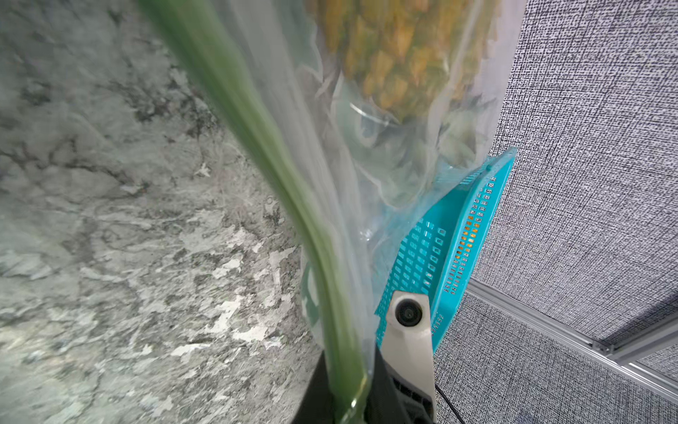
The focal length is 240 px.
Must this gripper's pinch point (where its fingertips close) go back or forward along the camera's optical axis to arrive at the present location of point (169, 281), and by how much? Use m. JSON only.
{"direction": "forward", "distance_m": 0.040}

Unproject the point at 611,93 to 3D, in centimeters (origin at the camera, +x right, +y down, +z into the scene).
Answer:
(40.4, -17.6, 36.2)

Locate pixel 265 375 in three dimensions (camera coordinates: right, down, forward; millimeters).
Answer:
(-81, 147, 234)

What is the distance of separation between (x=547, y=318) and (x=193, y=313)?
0.945 metres

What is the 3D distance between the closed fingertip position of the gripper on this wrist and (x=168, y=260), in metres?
0.108

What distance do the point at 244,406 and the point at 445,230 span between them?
0.251 meters

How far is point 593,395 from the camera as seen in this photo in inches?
24.35

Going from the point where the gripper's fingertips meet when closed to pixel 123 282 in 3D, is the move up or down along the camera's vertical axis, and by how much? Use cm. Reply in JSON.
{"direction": "up", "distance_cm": 1.9}

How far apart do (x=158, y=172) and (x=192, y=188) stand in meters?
0.017

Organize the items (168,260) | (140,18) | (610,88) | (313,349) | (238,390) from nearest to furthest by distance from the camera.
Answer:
(140,18) → (168,260) → (238,390) → (313,349) → (610,88)

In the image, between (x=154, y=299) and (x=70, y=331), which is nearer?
(x=70, y=331)

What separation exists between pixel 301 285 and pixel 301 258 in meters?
0.030

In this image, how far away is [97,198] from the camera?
0.100m

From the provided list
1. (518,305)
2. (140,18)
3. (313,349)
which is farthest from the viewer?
(518,305)

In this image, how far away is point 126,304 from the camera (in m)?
0.122

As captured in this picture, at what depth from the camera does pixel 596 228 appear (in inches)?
19.30

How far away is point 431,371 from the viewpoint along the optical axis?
0.542 ft

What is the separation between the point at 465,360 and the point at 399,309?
70.5 cm

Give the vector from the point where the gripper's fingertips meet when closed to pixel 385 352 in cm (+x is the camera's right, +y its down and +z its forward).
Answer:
(2.8, 4.2, 7.6)

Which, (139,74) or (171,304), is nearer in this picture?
(139,74)

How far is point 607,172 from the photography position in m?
0.423

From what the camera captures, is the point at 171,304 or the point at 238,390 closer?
the point at 171,304

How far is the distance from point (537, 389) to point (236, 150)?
0.915 metres

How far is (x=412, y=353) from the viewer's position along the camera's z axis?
6.69 inches

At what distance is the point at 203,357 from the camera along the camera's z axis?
17.1 centimetres

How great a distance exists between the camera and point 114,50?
90 mm

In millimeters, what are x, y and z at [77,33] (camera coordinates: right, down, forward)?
(-94, -60, 83)
